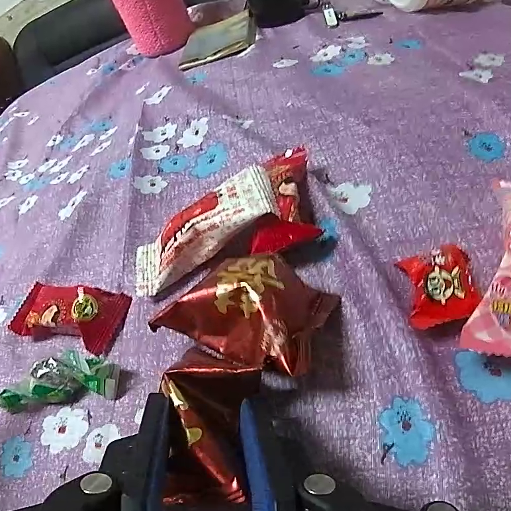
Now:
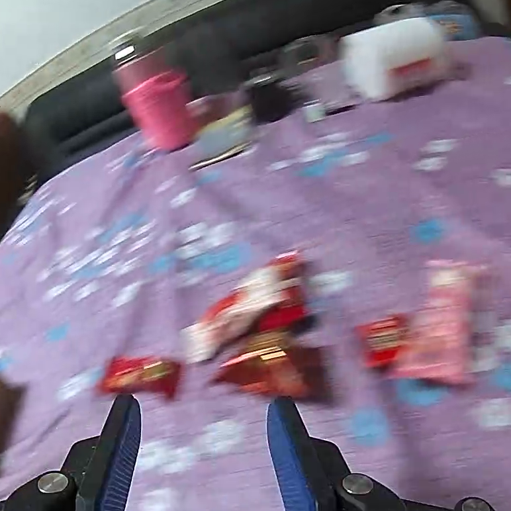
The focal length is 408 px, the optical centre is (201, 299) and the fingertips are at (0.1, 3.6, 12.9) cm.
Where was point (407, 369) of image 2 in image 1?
[473, 338]
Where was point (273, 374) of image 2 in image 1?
[252, 328]
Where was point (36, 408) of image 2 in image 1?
out of view
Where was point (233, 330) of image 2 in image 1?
[197, 252]
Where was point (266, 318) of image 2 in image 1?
[247, 237]
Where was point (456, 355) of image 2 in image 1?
out of view
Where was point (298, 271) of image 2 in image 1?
[299, 176]
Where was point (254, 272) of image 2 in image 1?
[237, 175]
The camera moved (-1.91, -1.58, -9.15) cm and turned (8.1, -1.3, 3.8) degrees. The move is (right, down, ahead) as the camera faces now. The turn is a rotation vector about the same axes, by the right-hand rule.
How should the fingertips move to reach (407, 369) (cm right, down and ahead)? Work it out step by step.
Same point in image 1: (473, 338)
Lens distortion: too large to triangulate
Estimated depth: about 19.2 cm
Right of the camera: about 10.8 cm
Down from the camera: about 3.7 cm
Offset = (right, down, depth) - fingertips = (10.8, 3.7, 19.2) - (0.1, 3.6, 12.9) = (10.7, 0.1, 6.3) cm
Between the fingers? no
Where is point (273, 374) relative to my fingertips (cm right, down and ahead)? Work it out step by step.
Same point in image 1: (252, 328)
Lens distortion: small
With the camera's turn undone = (252, 328) rotated by (-8.1, 1.3, -3.8) degrees = (266, 383)
Parallax in y = 383 - 374 = 9 px, too small to triangulate
Estimated depth: about 22.1 cm
Right of the camera = (x - centre x) * depth / focal length = (273 - 201) * 22.1 / 408 = 3.9 cm
Down from the camera = (y - centre y) * depth / focal length = (374 - 299) * 22.1 / 408 = 4.1 cm
Offset = (right, down, depth) - fingertips = (3.9, 4.1, 22.1) - (0.1, 3.6, 12.9) = (3.8, 0.5, 9.2) cm
Between the fingers? no
